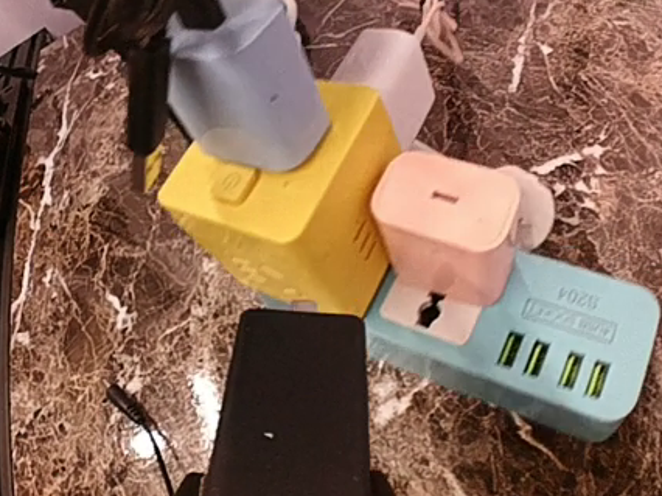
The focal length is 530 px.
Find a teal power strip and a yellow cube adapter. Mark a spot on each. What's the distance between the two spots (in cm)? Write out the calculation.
Teal power strip: at (555, 355), depth ≈ 15.4 cm
Yellow cube adapter: at (292, 232), depth ≈ 15.0 cm
Difference across the image ≈ 9.5 cm
Depth difference = 15.4 − 15.0 = 0.4 cm
Straight-line distance = √(difference across the image² + depth difference²) = √(9.5² + 0.4²) = 9.5 cm
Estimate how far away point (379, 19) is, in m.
0.332
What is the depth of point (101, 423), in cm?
23.5
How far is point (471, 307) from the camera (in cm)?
17.5
